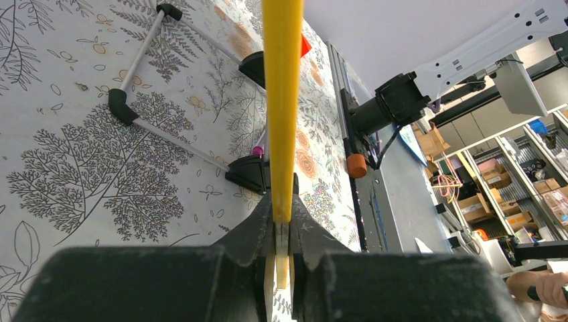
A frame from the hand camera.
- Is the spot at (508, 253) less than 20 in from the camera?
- No.
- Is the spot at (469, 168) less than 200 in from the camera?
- Yes.
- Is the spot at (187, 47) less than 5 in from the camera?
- No.
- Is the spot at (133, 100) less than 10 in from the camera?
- Yes.
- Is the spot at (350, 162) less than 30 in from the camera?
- Yes.
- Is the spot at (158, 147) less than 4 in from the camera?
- No.
